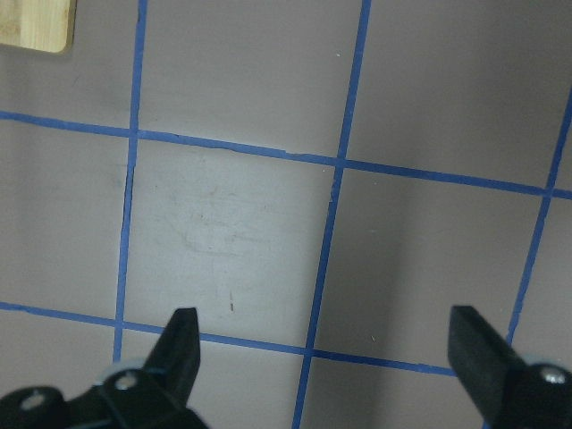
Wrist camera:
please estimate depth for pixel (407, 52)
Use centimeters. 45.3 cm
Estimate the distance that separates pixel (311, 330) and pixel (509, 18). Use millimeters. 416 mm
